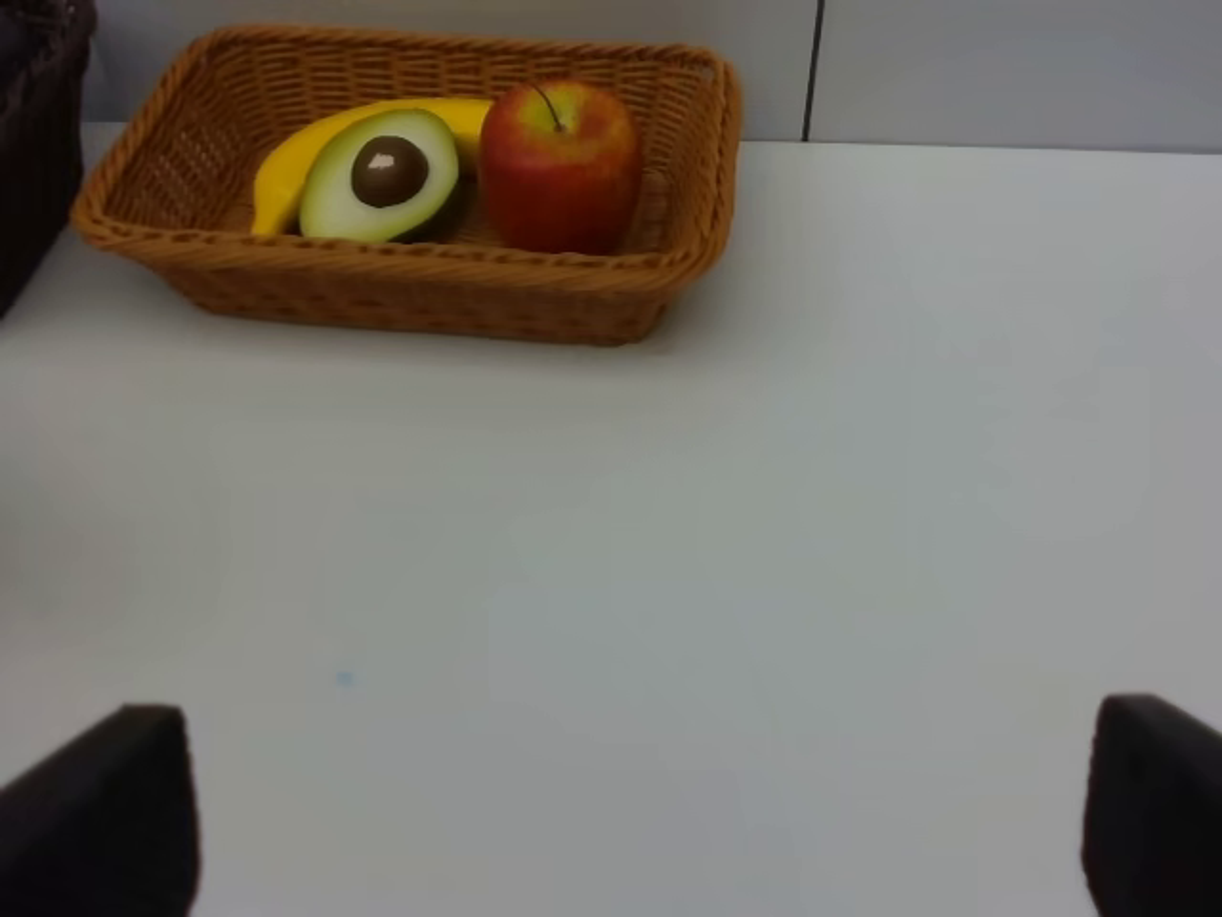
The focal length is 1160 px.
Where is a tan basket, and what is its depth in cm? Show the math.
Location: (384, 295)
Edge pixels: (95, 167), (734, 200)
Apparent span = √((734 - 95)² + (200 - 167)²) = 640 px
True span ≈ 30.0 cm
Distance from the camera = focal length × true span / apparent span = 1160 × 30.0 / 640 = 54.4 cm
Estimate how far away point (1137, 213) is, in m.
0.66
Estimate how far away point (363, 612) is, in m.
0.47
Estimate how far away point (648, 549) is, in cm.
49.0
